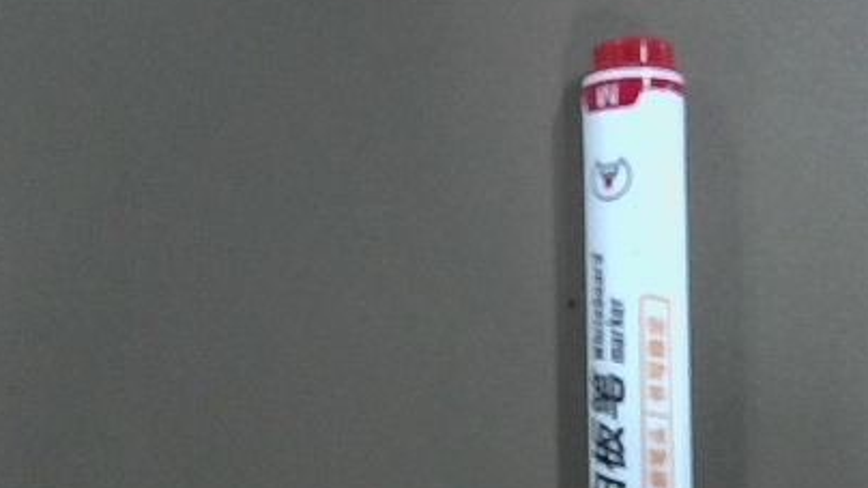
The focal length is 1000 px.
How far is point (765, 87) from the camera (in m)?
0.163
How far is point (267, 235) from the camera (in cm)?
15.9
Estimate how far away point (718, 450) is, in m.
0.157
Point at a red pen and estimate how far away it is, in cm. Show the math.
Pixel: (639, 413)
Edges: (590, 399), (691, 397)
Apparent span = sqrt((691 - 590)^2 + (399 - 397)^2) = 101 px
Actual span ≈ 1.4 cm
Depth = focal length * actual span / apparent span = 1000 * 1.4 / 101 = 13.9 cm
